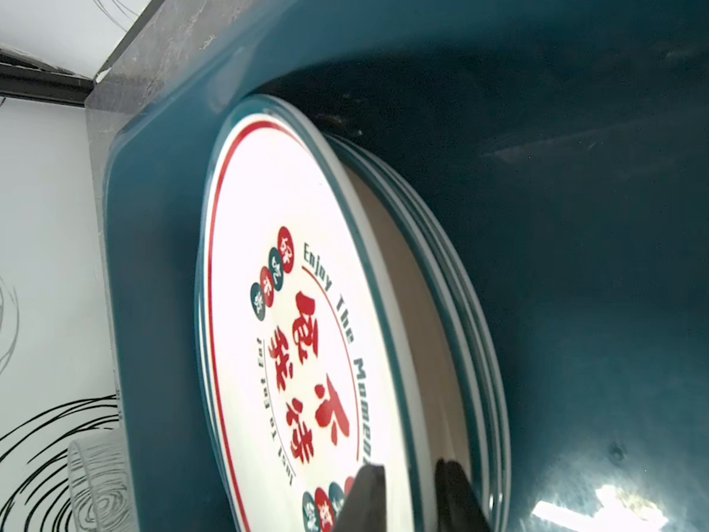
which one is more distant the surface at (268, 297) or the surface at (517, 291)

surface at (268, 297)

What is the distance between the camera and the surface at (558, 140), in cm?

11.5

Is the surface at (666, 486) nearer to the camera than the surface at (298, 325), or the other way round?

surface at (666, 486)

Range to the surface at (178, 239), in cm?

26.0

